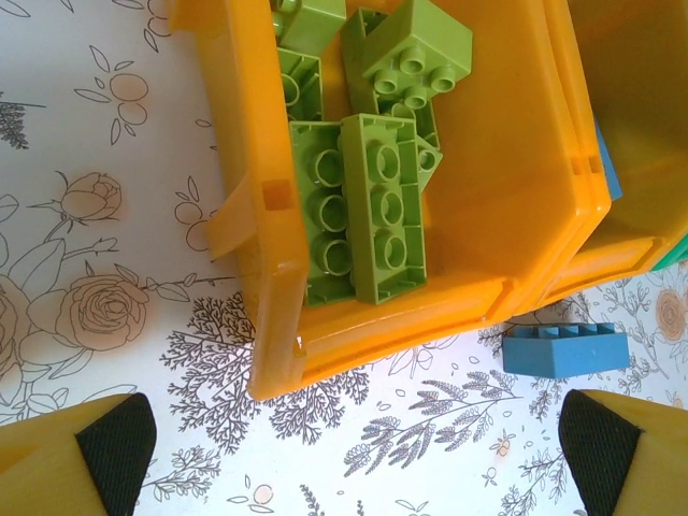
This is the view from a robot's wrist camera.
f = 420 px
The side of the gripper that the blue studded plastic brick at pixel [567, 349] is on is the right.
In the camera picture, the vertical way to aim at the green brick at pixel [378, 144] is up.
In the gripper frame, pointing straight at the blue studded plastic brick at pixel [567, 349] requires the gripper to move down.
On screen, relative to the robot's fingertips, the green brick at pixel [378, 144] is higher.
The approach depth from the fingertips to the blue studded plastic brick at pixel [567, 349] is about 9.5 cm.
